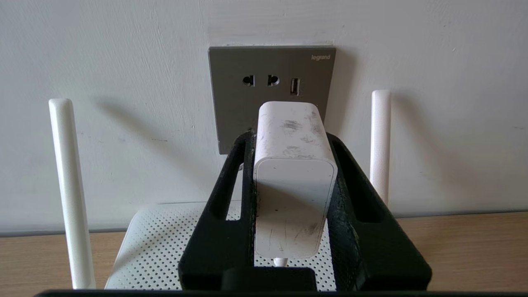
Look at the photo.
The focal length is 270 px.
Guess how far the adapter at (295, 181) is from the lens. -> 9.6 centimeters
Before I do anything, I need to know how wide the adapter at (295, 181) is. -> 2.9 centimeters
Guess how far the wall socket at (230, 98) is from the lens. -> 20.3 centimeters
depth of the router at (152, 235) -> 23.8 centimeters
